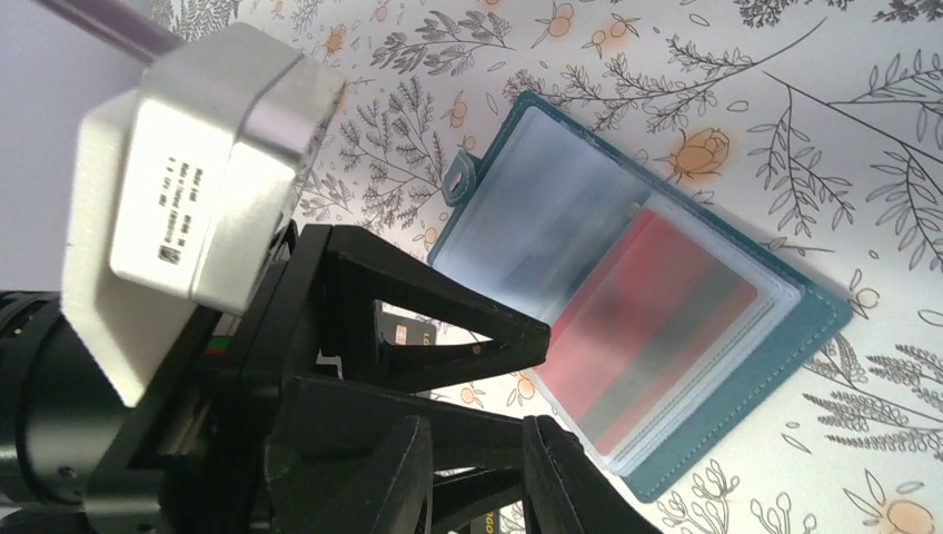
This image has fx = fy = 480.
Which side, left or right, should the arm veer to avoid clipping the red credit card at (659,300)? Answer: Left
If the card holder at (688,319) must end up exactly halfway across the photo, which way does it travel, right or left? Answer: Left
